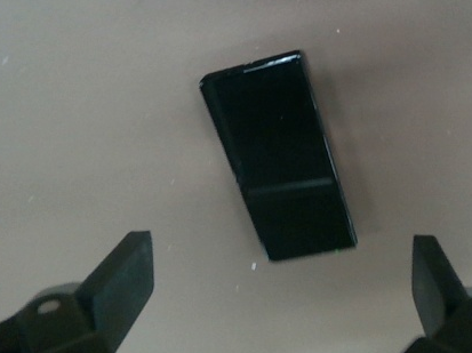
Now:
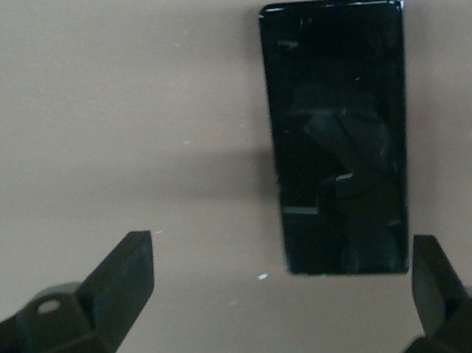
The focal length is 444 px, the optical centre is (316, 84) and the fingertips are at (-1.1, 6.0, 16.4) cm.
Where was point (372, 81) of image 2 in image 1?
[293, 117]
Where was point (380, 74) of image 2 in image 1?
[298, 111]
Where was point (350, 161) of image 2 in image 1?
[294, 175]
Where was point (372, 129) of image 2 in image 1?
[302, 151]
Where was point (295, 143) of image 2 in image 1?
[248, 169]
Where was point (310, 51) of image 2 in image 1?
[243, 104]
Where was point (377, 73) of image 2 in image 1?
[296, 111]
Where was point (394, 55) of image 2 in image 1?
[305, 96]
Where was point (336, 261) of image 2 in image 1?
[305, 246]
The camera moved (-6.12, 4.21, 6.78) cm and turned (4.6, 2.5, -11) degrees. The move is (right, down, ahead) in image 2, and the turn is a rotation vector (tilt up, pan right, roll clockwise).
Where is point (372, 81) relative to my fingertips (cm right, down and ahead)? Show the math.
Match in image 1: (293, 117)
Lens distortion: small
With the camera's turn undone = (293, 117) rotated by (-4.6, -2.5, 11) degrees = (264, 146)
Disparity in x = 264 - 372 = -108 px
Pixels from centre = 264 - 316 = -52 px
Depth = (focal length * move right - pixels from centre * move ahead) / disparity = (444 * (-6.12) - (-52) * 6.78) / (-108) = (-2717.28 - (-352.56)) / (-108) = -2364.72 / (-108) = 21.9 cm
Right of the camera = (x - centre x) * depth / focal length = (372 - 316) * 21.9 / 444 = 2.8 cm
Down from the camera = (y - centre y) * depth / focal length = (81 - 84) * 21.9 / 444 = -0.1 cm
From the fingertips = (right, down, depth) - fingertips = (2.8, -0.1, 21.9) - (-1.1, 6.0, 16.4) = (3.9, -6.1, 5.5) cm
Between the fingers? no
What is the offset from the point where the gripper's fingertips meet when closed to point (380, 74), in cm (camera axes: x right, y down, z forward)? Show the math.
Match in image 1: (298, 111)
Lens distortion: small
With the camera's turn undone = (298, 111) rotated by (-4.6, -2.5, 11) degrees = (270, 141)
Disparity in x = 270 - 380 = -110 px
Pixels from centre = 270 - 316 = -46 px
Depth = (focal length * move right - pixels from centre * move ahead) / disparity = (444 * (-6.12) - (-46) * 6.78) / (-110) = (-2717.28 - (-311.88)) / (-110) = -2405.4 / (-110) = 21.9 cm
Right of the camera = (x - centre x) * depth / focal length = (380 - 316) * 21.9 / 444 = 3.2 cm
Down from the camera = (y - centre y) * depth / focal length = (74 - 84) * 21.9 / 444 = -0.5 cm
From the fingertips = (right, down, depth) - fingertips = (3.2, -0.5, 21.9) - (-1.1, 6.0, 16.4) = (4.3, -6.5, 5.5) cm
Between the fingers? no
